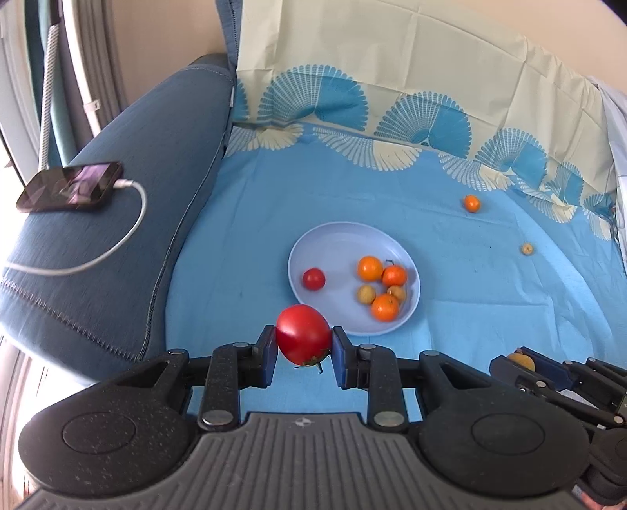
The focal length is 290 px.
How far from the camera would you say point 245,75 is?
0.546 metres

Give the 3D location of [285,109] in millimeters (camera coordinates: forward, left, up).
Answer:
(607, 48, 353)

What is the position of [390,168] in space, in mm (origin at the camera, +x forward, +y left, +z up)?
(612, -190, 212)

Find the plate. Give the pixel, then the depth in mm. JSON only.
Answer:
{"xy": [336, 243], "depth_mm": 455}

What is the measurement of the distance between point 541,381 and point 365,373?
5.23 inches

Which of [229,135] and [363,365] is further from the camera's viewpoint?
[229,135]

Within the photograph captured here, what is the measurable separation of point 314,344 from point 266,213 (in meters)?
0.381

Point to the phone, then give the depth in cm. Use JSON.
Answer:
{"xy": [71, 188], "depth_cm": 24.8}

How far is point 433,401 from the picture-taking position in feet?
0.234

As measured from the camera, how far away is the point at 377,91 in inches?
22.63

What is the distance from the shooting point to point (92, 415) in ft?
0.164

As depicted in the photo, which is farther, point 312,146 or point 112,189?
point 312,146

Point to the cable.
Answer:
(136, 225)

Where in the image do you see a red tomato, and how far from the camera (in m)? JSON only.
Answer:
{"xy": [303, 339], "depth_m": 0.130}

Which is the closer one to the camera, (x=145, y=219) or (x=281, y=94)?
(x=145, y=219)

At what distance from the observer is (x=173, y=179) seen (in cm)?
37.5

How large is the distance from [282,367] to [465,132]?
70.4cm

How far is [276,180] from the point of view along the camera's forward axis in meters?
0.540

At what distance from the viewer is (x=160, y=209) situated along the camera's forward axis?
1.135ft

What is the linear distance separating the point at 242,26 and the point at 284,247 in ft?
1.729

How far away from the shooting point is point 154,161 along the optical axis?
1.124 ft

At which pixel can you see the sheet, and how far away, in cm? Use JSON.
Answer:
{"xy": [469, 305], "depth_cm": 41.7}
